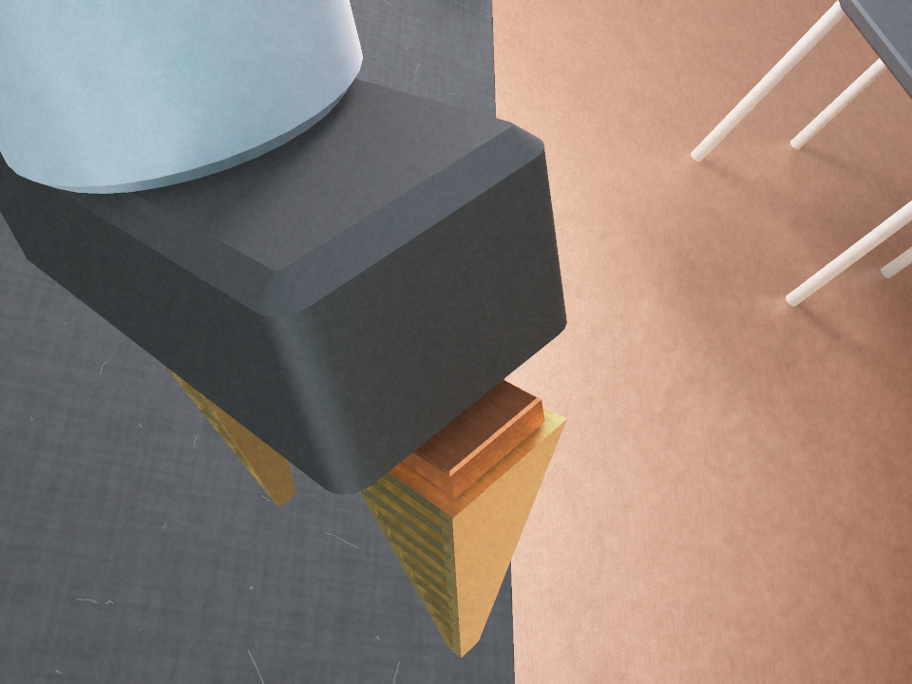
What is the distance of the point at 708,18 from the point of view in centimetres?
238.1

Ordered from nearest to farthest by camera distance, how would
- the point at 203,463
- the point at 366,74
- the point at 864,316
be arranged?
the point at 203,463, the point at 366,74, the point at 864,316

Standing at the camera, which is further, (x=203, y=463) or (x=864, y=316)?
(x=864, y=316)

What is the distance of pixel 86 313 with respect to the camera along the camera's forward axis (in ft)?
1.709

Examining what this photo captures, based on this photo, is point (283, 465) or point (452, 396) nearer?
point (452, 396)

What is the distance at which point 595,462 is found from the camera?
4.749 feet

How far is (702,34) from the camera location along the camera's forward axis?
7.621 ft

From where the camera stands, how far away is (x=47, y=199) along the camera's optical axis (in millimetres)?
166

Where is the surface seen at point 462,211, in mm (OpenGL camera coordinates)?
(1, 18, -129)

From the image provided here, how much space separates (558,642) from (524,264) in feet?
3.922

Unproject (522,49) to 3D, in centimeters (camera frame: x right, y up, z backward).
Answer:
(14.1, 61.4, -193.6)

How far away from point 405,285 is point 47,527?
0.393 metres

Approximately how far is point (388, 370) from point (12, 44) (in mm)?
68

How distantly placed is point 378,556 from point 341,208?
0.423 m

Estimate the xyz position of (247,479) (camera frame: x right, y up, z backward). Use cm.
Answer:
(-11.6, -7.6, -51.3)

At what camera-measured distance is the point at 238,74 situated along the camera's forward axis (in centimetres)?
13.3

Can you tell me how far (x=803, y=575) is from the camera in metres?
1.523

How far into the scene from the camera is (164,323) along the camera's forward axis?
0.503ft

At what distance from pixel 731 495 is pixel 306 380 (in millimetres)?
1522

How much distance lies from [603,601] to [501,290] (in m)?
1.257

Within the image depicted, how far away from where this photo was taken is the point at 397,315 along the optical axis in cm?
12.8

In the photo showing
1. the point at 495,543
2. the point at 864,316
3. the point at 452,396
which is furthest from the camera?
the point at 864,316

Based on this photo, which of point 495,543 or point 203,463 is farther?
point 203,463
